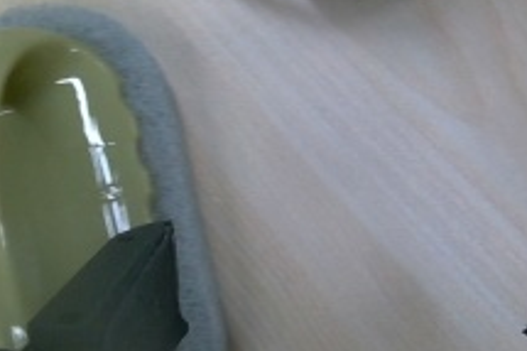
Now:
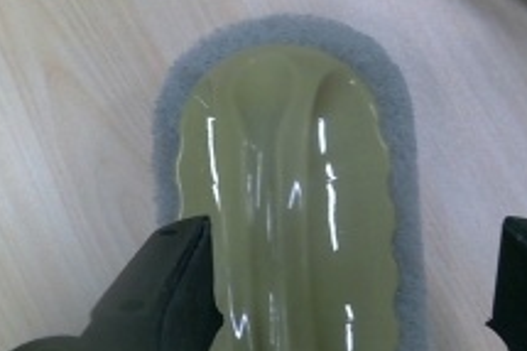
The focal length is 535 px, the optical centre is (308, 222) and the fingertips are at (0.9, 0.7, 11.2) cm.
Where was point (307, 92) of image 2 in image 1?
[0, 61]
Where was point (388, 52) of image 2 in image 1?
[127, 27]
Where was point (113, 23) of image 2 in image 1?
out of view
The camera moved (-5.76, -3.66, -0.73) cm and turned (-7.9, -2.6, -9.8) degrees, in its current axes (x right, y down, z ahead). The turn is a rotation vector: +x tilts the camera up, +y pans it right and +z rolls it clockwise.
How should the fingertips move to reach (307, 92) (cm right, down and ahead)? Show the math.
Same point in image 1: (0, 61)
Lens distortion: small
Without the rotation = (0, 61) rotated by (7.9, 2.6, 9.8) degrees = (53, -69)
Parallax in x = 53 - 307 = -254 px
Pixels from centre = 53 - 308 = -255 px
Depth = (focal length × move right - pixels from centre × move ahead) / parallax = (535 × (-5.76) - (-255) × (-0.73)) / (-254) = (-3081.6 - 186.15) / (-254) = -3267.75 / (-254) = 12.9 cm
Right of the camera = (x - centre x) × depth / focal length = (307 - 308) × 12.9 / 535 = 0.0 cm
Down from the camera = (y - centre y) × depth / focal length = (92 - 222) × 12.9 / 535 = -3.1 cm
From the fingertips = (right, down, depth) - fingertips = (0.0, -3.1, 12.9) - (0.9, 0.7, 11.2) = (-0.9, -3.8, 1.7) cm
Between the fingers? no
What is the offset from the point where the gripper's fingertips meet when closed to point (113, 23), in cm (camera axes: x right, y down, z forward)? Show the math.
Same point in image 1: out of view, so can't triangulate
Depth by eye ≈ 18.2 cm
Right of the camera = (x - centre x) × depth / focal length = (113 - 308) × 18.2 / 535 = -6.6 cm
Down from the camera = (y - centre y) × depth / focal length = (23 - 222) × 18.2 / 535 = -6.8 cm
From the fingertips = (right, down, depth) - fingertips = (-6.6, -6.8, 18.2) - (0.9, 0.7, 11.2) = (-7.5, -7.5, 7.0) cm
Between the fingers? no
